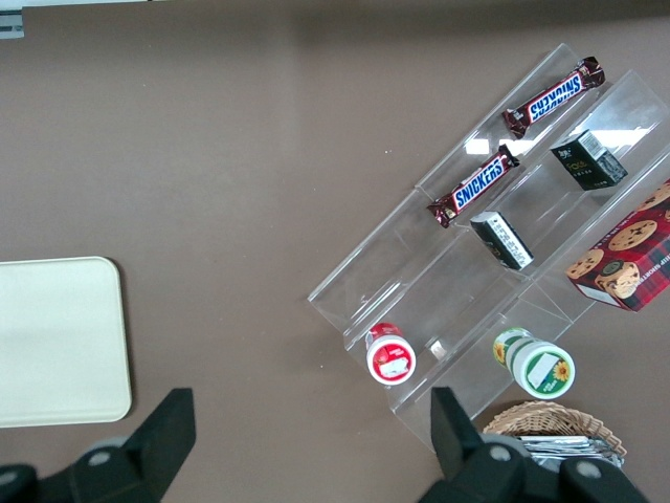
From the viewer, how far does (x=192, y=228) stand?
0.616 metres

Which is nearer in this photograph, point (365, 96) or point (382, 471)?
point (365, 96)

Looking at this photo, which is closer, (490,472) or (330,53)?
(490,472)

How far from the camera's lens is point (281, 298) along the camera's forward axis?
0.626m

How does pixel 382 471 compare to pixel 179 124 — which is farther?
pixel 382 471

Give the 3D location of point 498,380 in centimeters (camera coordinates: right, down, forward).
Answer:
(20.4, 17.2, 54.1)

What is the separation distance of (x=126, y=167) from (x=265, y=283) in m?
0.263

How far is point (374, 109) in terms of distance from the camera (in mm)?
609

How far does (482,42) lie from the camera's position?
1.984 feet

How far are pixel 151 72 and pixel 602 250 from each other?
62.6cm

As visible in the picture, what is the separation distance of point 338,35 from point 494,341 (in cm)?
46.4

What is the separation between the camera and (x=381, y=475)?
65.0 cm

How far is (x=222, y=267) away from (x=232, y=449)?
0.282 meters

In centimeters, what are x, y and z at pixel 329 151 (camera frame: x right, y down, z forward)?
(-1.8, -14.3, 61.0)

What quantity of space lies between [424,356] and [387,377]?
0.638 feet

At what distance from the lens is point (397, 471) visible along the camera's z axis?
651 mm

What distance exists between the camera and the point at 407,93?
0.608 m

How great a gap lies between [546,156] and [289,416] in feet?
1.769

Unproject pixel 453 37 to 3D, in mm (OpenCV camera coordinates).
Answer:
(162, -305, 604)

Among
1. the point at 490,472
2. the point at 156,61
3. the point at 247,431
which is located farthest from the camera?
the point at 247,431

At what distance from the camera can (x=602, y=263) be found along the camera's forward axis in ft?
1.432

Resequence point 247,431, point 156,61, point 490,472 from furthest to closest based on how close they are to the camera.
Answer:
point 247,431 → point 156,61 → point 490,472

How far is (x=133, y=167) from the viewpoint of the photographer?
0.609 m
